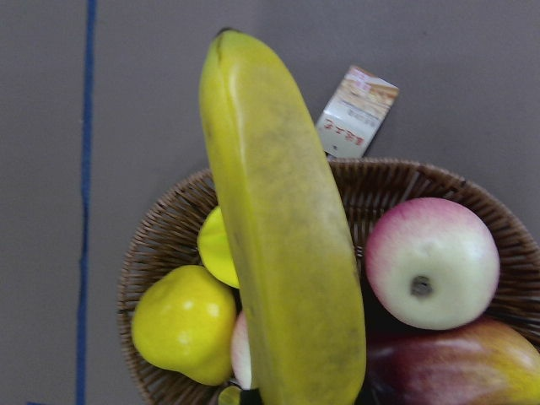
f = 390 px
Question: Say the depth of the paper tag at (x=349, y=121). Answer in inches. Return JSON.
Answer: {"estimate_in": 12.1}

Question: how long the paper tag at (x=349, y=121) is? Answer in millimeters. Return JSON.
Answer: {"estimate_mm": 72}

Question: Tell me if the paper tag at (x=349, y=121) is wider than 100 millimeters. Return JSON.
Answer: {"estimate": false}

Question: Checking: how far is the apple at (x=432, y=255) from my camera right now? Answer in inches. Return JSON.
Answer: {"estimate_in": 8.9}

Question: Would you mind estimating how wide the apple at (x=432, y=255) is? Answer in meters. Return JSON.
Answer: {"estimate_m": 0.078}

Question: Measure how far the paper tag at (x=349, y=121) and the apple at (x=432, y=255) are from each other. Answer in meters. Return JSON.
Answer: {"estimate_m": 0.129}

